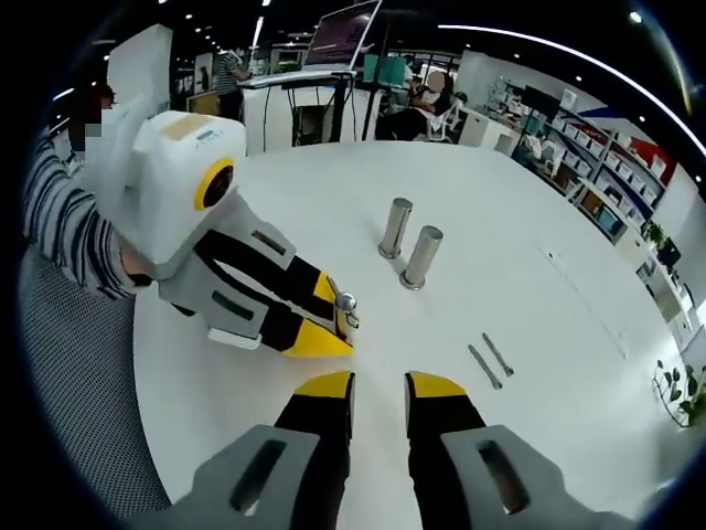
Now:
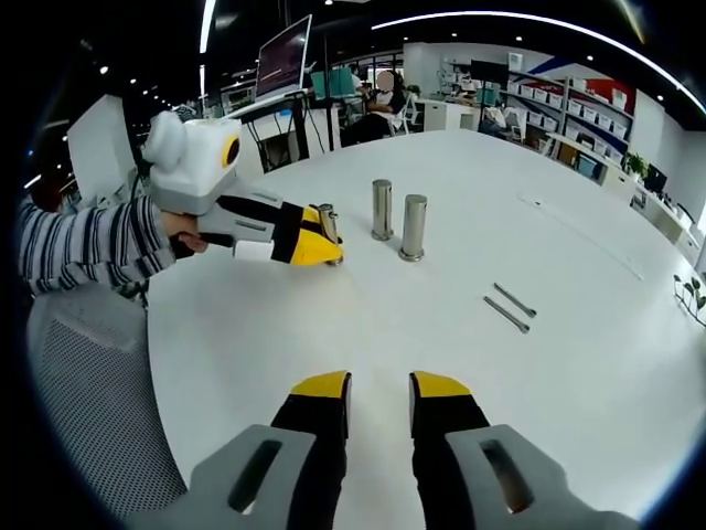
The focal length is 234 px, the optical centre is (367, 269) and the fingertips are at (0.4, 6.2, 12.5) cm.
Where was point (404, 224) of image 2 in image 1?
[413, 251]
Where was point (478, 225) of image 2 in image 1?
[486, 266]
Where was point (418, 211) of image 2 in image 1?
[431, 246]
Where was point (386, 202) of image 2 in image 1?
[402, 223]
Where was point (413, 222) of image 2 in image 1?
[423, 255]
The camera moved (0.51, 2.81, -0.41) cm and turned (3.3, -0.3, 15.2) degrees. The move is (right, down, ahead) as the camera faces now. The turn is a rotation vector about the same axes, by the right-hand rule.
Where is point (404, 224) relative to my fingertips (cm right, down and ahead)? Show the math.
Same point in image 1: (413, 251)
Lens distortion: small
With the camera's turn undone = (413, 251) rotated by (-3.3, 0.3, -15.2) degrees = (410, 253)
Disparity in y = 253 − 224 = 29 px
Pixels from centre = 253 − 269 = -16 px
Depth = (focal length × move down − pixels from centre × move ahead) ÷ disparity = (234 × 2.81 − (-16) × (-0.41)) ÷ 29 = (657.54 − 6.56) ÷ 29 = 650.98 ÷ 29 = 22.4 cm
Right of the camera = (x − centre x) × depth ÷ focal length = (404 − 367) × 22.4 ÷ 234 = 3.5 cm
Down from the camera = (y − centre y) × depth ÷ focal length = (224 − 269) × 22.4 ÷ 234 = -4.3 cm
Offset = (right, down, depth) − fingertips = (3.5, -4.3, 22.4) − (0.4, 6.2, 12.5) = (3.1, -10.5, 9.9) cm
Would closing now pinch that exact spot? no
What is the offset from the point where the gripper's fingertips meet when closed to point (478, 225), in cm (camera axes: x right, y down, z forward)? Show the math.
Same point in image 1: (486, 266)
Lens distortion: small
With the camera's turn undone = (486, 266) rotated by (-3.3, 0.3, -15.2) degrees = (484, 248)
Disparity in y = 248 − 225 = 23 px
Pixels from centre = 248 − 269 = -21 px
Depth = (focal length × move down − pixels from centre × move ahead) ÷ disparity = (234 × 2.81 − (-21) × (-0.41)) ÷ 23 = (657.54 − 8.61) ÷ 23 = 648.93 ÷ 23 = 28.2 cm
Right of the camera ≈ 14.7 cm
Down from the camera ≈ -5.8 cm
Offset = (right, down, depth) − fingertips = (14.7, -5.8, 28.2) − (0.4, 6.2, 12.5) = (14.3, -12.0, 15.7) cm
Would closing now pinch that exact spot? no
